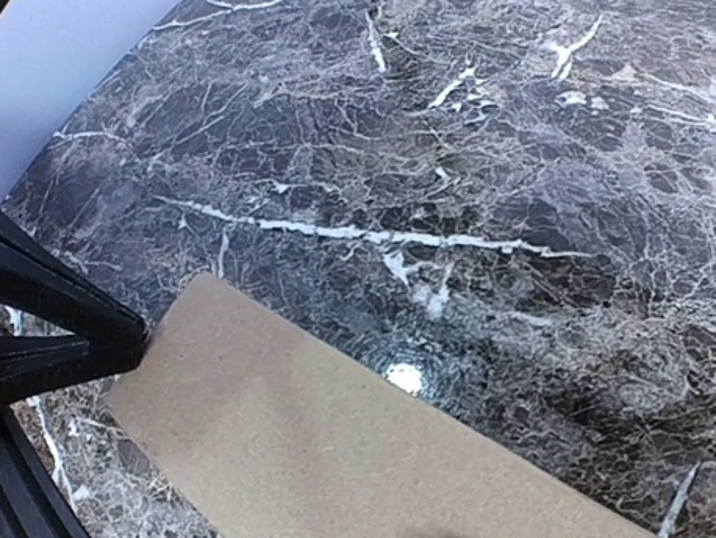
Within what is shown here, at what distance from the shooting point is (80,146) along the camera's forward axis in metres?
0.457

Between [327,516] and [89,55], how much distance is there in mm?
592

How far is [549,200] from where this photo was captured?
9.13 inches

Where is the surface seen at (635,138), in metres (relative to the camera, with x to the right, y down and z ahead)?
(0.133, -0.065, 0.232)

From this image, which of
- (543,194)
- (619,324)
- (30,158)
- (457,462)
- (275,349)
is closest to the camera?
(457,462)

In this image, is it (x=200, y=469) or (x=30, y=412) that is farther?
(x=30, y=412)

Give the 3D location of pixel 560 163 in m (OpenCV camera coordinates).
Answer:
(0.096, -0.051, 0.240)

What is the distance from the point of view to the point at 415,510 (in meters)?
0.099

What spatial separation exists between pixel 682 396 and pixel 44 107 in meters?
0.614

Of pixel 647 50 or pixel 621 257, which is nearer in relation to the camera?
pixel 621 257

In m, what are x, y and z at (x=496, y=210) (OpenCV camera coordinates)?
(0.063, -0.027, 0.241)

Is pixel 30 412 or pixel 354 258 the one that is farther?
pixel 30 412

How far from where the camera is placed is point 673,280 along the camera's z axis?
0.191 m

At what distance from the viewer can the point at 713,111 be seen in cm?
22.2

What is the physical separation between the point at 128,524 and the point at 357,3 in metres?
0.387

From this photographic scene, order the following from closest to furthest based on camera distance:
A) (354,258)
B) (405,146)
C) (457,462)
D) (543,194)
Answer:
(457,462)
(543,194)
(354,258)
(405,146)

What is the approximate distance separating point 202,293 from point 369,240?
0.398 ft

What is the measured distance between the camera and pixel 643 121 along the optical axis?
0.234 meters

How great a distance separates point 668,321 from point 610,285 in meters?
0.028

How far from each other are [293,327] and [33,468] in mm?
254

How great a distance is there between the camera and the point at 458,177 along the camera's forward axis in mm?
259

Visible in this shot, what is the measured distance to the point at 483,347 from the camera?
0.209m

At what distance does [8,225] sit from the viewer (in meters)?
0.133
